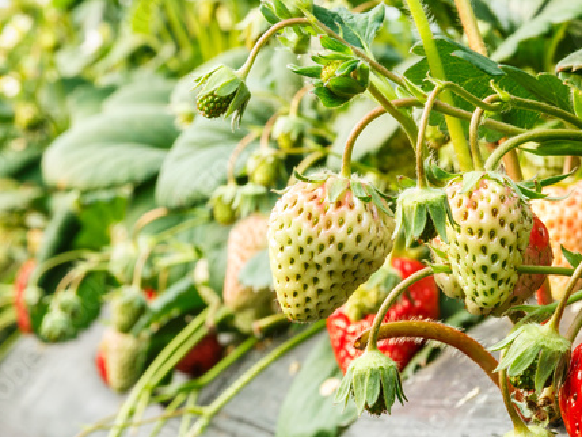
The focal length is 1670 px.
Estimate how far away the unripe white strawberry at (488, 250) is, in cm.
30.4
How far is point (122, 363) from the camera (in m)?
0.636
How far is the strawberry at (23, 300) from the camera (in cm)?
163.8
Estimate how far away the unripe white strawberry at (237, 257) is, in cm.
49.6
